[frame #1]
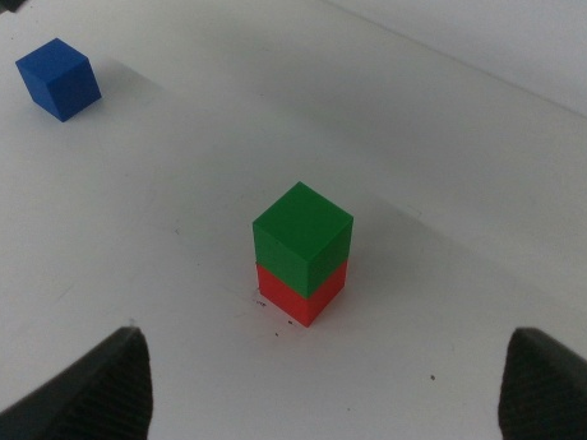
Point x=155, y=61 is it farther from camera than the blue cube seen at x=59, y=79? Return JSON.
{"result": true}
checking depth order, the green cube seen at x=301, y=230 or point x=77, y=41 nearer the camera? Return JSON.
{"result": "green cube seen at x=301, y=230"}
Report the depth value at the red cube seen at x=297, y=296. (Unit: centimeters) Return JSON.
{"result_cm": 42.5}
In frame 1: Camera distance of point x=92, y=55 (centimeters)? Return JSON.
{"result_cm": 65.1}
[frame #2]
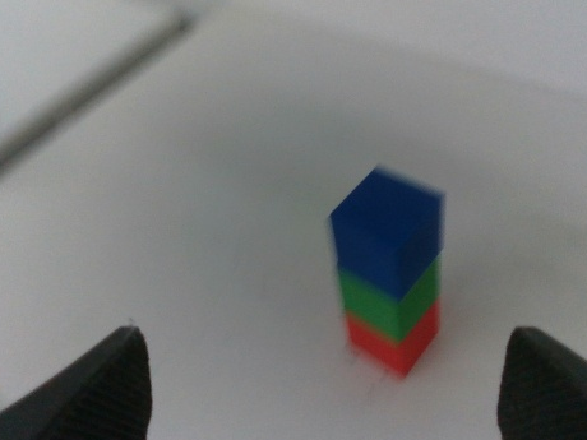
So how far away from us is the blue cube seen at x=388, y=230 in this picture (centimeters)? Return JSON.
{"result_cm": 33.1}
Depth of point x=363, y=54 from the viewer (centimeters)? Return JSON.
{"result_cm": 72.2}
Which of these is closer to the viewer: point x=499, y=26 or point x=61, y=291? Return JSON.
{"result": "point x=61, y=291"}
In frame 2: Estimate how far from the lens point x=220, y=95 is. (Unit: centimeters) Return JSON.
{"result_cm": 70.1}
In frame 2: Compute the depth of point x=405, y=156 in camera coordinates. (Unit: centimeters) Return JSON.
{"result_cm": 58.7}
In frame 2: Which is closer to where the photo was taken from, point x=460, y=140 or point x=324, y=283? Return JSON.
{"result": "point x=324, y=283"}
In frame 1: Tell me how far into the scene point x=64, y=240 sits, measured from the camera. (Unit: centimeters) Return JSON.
{"result_cm": 50.0}
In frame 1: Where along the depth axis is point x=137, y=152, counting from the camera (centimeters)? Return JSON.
{"result_cm": 56.6}
